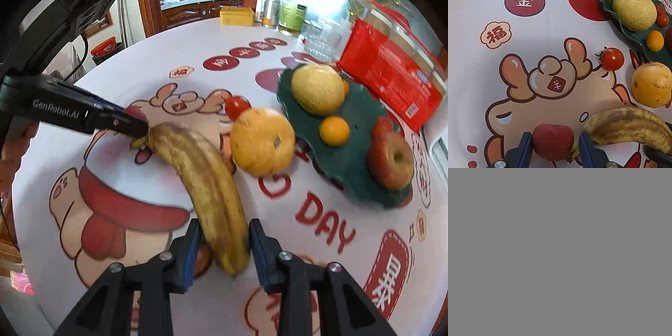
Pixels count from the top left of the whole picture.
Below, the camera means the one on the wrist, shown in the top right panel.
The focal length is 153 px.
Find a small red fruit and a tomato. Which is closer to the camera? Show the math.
Small red fruit: at (553, 142), depth ≈ 10.6 cm
Tomato: at (612, 58), depth ≈ 15.3 cm
Depths: 10.6 < 15.3
Answer: small red fruit
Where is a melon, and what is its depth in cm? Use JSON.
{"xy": [634, 8], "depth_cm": 15.5}
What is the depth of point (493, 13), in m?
0.158
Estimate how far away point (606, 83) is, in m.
0.167
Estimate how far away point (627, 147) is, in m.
0.154
